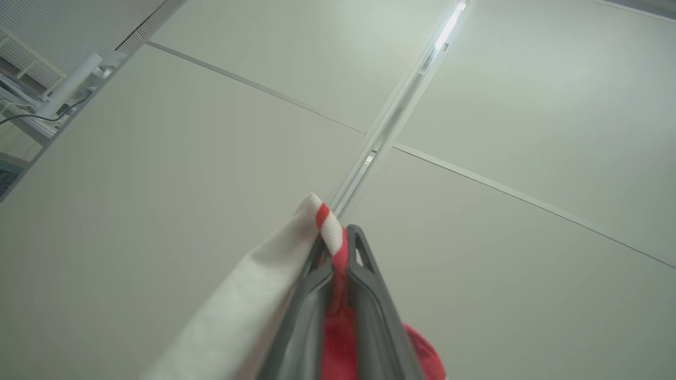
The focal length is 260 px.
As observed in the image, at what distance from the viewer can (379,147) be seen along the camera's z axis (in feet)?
1.68

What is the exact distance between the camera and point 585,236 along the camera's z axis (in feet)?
1.39

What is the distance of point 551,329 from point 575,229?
0.17 meters

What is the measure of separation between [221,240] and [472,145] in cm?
49.9

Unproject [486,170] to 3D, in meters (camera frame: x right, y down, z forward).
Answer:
(0.272, -0.073, 0.474)

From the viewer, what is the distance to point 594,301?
1.289 ft

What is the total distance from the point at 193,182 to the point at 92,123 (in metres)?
0.34

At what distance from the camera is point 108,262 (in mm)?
493

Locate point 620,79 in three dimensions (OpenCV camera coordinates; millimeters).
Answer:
(586, -271, 505)

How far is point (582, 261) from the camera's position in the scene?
41.2 centimetres

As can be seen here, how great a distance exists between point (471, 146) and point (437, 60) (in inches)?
8.58

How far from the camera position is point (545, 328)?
1.272 ft

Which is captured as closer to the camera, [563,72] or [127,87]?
[563,72]

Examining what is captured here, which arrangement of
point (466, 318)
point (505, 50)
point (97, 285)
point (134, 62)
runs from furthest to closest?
point (134, 62) > point (505, 50) > point (97, 285) > point (466, 318)

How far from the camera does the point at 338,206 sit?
1.557 feet

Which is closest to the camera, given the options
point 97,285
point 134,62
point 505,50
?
point 97,285

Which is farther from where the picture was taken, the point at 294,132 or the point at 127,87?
the point at 127,87

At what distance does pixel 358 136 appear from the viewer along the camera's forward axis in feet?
1.68

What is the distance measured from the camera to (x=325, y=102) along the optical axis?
545 mm

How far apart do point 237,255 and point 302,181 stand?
177mm

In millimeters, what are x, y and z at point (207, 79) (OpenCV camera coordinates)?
(-296, -298, 589)

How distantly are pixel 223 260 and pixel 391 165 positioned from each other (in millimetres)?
351
